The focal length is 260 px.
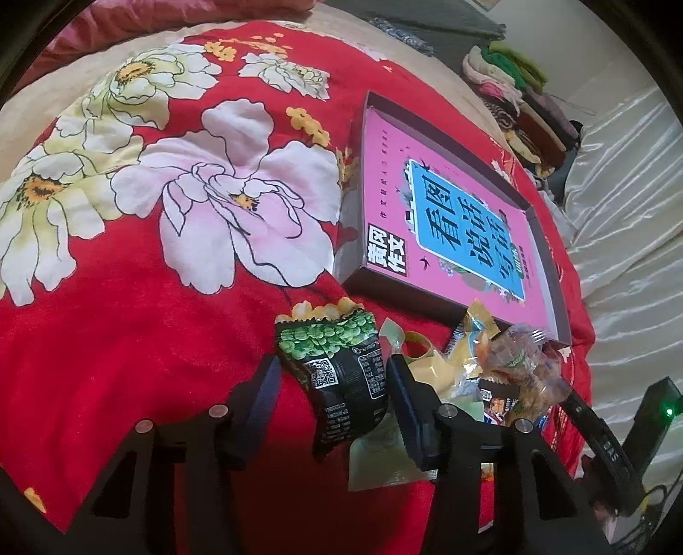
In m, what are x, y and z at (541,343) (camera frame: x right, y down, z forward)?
(0.167, 0.041, 0.163)

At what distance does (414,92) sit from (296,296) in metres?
0.479

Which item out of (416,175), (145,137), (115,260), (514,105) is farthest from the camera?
(514,105)

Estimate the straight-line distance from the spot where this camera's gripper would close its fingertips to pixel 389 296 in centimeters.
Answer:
4.4

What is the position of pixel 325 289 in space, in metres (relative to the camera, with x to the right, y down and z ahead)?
(-0.005, -0.001, 0.126)

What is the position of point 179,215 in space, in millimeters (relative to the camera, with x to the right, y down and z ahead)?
(-75, -37, 107)

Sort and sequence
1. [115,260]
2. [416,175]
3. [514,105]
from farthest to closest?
1. [514,105]
2. [416,175]
3. [115,260]

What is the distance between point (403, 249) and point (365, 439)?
0.415 ft

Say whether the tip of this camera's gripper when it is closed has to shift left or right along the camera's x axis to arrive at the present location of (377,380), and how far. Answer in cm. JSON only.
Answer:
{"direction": "right", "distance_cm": 1.9}

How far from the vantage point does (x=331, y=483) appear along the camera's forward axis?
0.105 m

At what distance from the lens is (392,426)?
0.117 meters

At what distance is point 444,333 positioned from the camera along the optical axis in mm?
157

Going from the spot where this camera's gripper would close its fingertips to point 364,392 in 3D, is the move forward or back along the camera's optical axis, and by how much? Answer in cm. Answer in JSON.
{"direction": "back", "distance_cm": 2.3}

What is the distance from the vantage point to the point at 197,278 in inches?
4.12

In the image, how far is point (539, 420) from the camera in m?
0.146

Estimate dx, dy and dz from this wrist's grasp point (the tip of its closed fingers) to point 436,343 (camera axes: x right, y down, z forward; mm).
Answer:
(62, -3, 22)

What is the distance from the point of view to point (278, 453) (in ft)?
0.332

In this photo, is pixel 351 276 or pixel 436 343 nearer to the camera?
pixel 351 276

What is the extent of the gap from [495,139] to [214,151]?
768mm

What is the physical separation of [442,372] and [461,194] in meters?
0.225

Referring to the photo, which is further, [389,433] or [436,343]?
[436,343]

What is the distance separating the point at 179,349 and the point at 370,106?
28.2cm

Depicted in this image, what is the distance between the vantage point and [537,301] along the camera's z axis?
0.261 meters

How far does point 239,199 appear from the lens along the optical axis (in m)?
0.149

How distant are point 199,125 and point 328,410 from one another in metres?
0.197

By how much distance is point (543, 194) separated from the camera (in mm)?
1124
